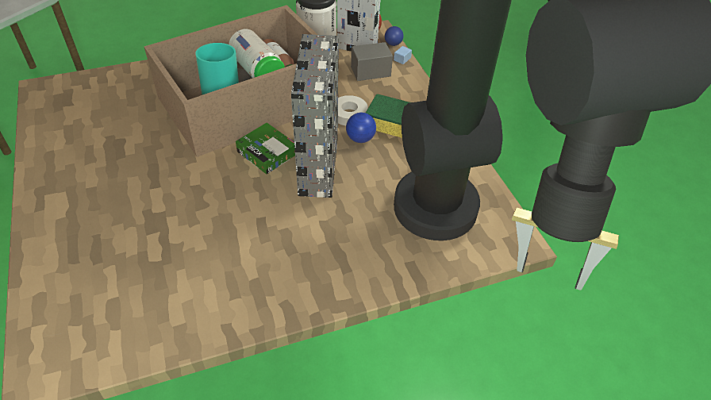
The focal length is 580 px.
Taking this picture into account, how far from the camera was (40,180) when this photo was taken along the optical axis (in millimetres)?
1011

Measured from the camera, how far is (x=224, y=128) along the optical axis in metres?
1.05

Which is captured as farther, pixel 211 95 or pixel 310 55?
pixel 211 95

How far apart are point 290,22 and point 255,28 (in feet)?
0.23

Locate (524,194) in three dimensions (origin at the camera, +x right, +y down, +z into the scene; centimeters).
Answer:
(60.2, -2.1, 206.4)

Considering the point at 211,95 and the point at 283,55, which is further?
the point at 283,55

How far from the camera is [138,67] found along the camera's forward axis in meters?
1.24

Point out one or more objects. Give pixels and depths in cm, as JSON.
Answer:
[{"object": "jar", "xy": [254, 53], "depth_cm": 107.0}, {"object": "box", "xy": [266, 148], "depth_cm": 104.2}, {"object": "ball", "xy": [393, 36], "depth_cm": 128.8}, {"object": "block", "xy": [371, 61], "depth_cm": 119.9}]

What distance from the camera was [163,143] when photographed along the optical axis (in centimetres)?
108.3

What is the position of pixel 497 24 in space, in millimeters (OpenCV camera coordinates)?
(169, -210, 694)

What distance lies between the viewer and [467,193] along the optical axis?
0.97 m

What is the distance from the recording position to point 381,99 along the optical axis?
1129mm

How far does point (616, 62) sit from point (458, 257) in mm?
508

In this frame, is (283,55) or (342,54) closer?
(283,55)

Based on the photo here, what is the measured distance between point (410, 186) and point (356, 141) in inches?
6.35

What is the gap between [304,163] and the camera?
0.94 m

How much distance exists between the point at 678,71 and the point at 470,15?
26.5cm

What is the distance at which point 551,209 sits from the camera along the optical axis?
1.876ft
